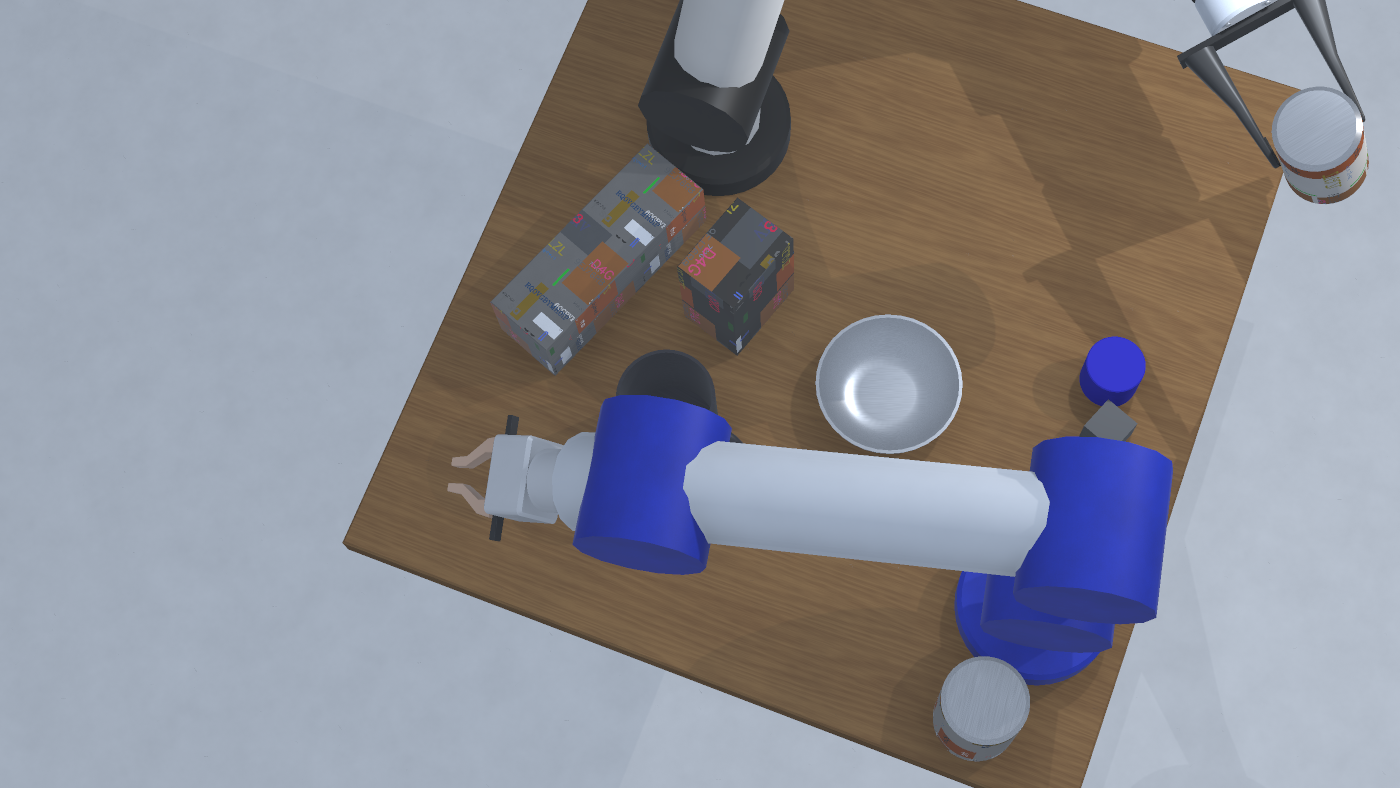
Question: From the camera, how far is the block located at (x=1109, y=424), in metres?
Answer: 1.79 metres.

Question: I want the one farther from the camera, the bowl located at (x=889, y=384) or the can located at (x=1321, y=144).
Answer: The bowl.

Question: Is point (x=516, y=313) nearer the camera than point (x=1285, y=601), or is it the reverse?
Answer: Point (x=516, y=313).

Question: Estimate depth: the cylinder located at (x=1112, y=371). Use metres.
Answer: 1.79 metres.

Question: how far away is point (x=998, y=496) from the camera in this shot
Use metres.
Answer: 1.47 metres.

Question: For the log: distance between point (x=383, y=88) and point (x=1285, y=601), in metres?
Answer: 1.50 metres.

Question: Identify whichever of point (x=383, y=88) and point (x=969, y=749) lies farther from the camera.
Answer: Point (x=383, y=88).

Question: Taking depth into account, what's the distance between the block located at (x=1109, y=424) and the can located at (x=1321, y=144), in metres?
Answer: 0.38 metres.

